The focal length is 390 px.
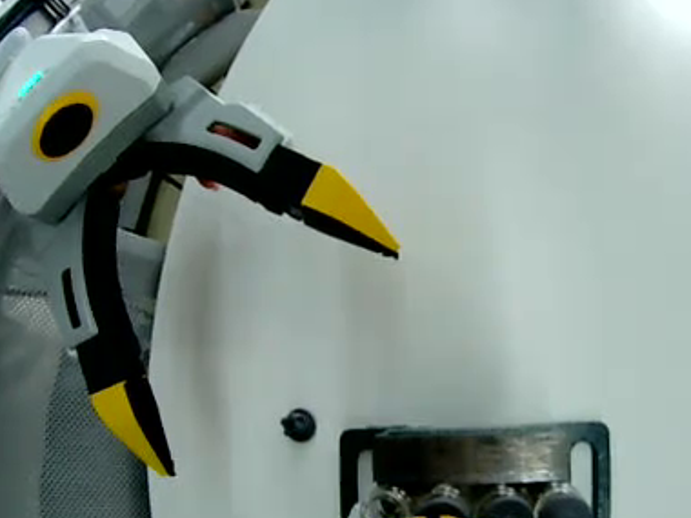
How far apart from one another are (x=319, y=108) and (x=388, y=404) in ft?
0.782

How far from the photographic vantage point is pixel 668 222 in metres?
0.176

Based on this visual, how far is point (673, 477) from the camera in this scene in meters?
0.119

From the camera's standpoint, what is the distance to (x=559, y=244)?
0.194 metres

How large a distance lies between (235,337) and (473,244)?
0.159 m

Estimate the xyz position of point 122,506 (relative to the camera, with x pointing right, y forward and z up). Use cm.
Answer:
(-19.7, 23.1, -18.2)

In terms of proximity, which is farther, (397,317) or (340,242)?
(340,242)

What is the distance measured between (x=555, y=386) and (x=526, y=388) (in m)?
0.016

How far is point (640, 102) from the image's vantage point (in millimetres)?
216

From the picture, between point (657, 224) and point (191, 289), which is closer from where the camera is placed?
point (657, 224)

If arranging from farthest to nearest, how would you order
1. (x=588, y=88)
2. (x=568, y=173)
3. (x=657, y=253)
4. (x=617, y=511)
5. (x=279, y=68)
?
1. (x=279, y=68)
2. (x=588, y=88)
3. (x=568, y=173)
4. (x=657, y=253)
5. (x=617, y=511)

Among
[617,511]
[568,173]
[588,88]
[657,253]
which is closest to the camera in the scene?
[617,511]

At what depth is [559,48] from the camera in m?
0.262

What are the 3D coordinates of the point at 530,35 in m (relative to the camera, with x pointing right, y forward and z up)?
(0.148, 0.278, 0.212)

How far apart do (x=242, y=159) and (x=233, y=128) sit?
0.017m

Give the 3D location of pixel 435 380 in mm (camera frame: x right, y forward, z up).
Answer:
(46, 188, -63)

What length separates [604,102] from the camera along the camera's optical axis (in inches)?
8.87

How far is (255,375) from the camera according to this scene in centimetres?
22.6

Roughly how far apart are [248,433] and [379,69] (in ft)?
0.969

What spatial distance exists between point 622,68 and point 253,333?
35.3 cm

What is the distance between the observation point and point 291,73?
1.139ft

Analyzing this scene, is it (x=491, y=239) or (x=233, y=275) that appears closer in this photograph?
(x=491, y=239)

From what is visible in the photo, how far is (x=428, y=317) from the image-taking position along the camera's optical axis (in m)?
0.203
